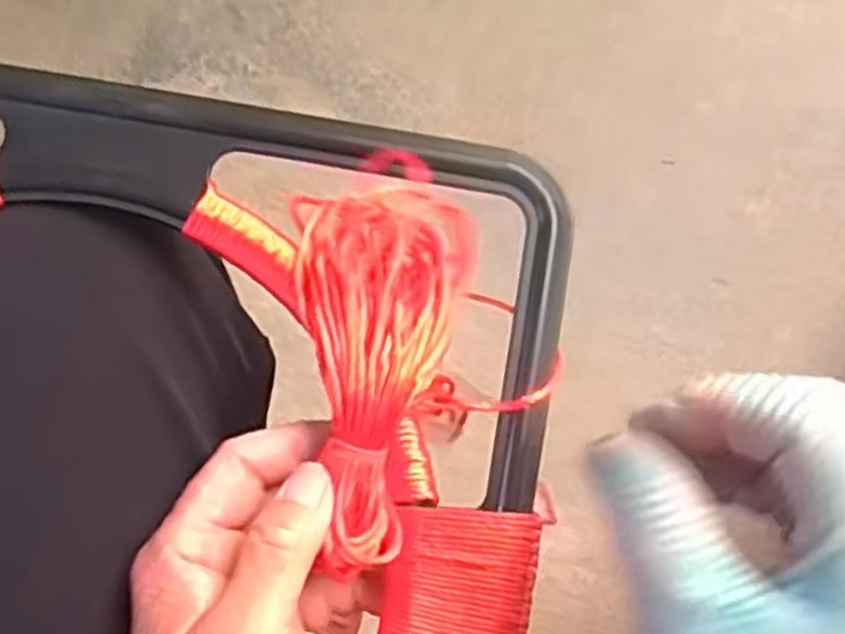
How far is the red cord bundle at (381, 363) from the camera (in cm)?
27.8
